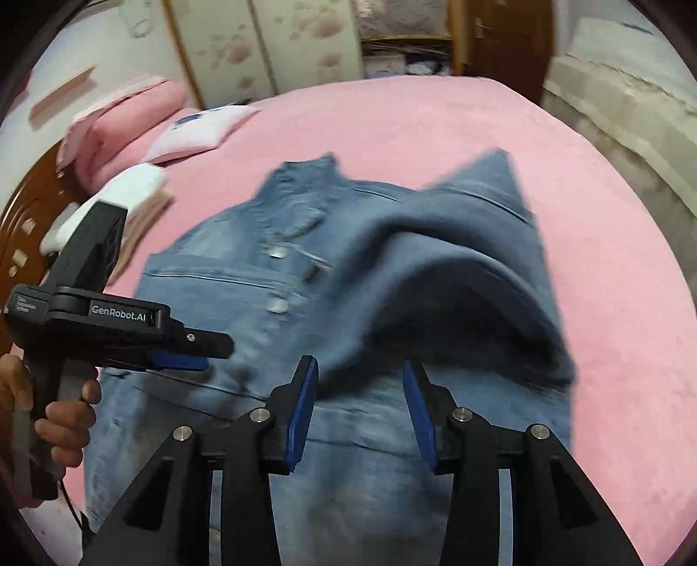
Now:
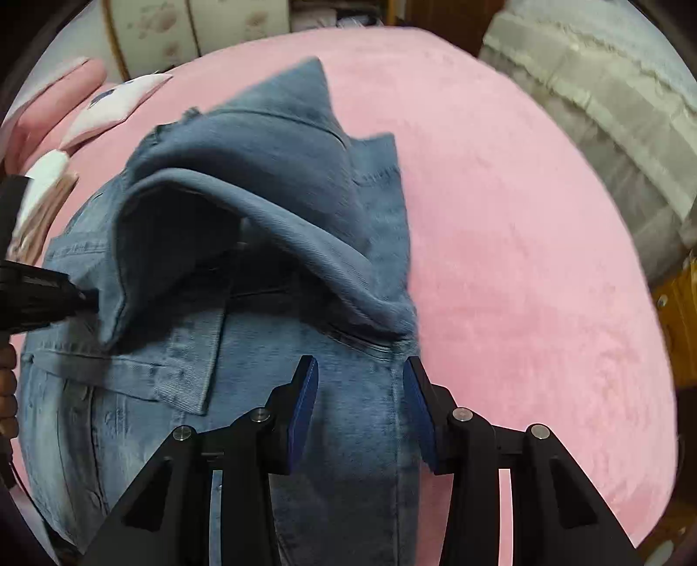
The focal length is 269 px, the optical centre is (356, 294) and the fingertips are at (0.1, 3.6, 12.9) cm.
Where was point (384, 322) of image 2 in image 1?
[560, 371]
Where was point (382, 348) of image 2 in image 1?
[558, 392]
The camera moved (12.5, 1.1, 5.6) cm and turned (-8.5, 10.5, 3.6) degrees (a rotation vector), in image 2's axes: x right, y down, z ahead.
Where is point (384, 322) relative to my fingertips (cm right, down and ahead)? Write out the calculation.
Match in image 1: (560, 371)
Lens distortion: too large to triangulate
Estimated depth ≈ 13.7 cm
Right of the camera = (x − centre x) × depth / focal length = (384 − 356) × 13.7 / 269 = 1.4 cm
Down from the camera = (y − centre y) × depth / focal length = (322 − 294) × 13.7 / 269 = 1.4 cm
From the fingertips = (right, down, depth) − fingertips = (1.4, 1.4, 13.7) − (0.1, 3.6, 12.9) = (1.3, -2.2, 0.8) cm
Would the fingertips close on that exact spot? no
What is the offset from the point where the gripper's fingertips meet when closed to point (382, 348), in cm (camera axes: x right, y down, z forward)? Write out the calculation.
Match in image 1: (558, 392)
Lens distortion: too large to triangulate
Estimated depth ≈ 14.4 cm
Right of the camera = (x − centre x) × depth / focal length = (382 − 356) × 14.4 / 269 = 1.4 cm
Down from the camera = (y − centre y) × depth / focal length = (348 − 294) × 14.4 / 269 = 2.9 cm
From the fingertips = (right, down, depth) − fingertips = (1.4, 2.9, 14.4) − (0.1, 3.6, 12.9) = (1.3, -0.7, 1.5) cm
Would the fingertips close on that exact spot? no
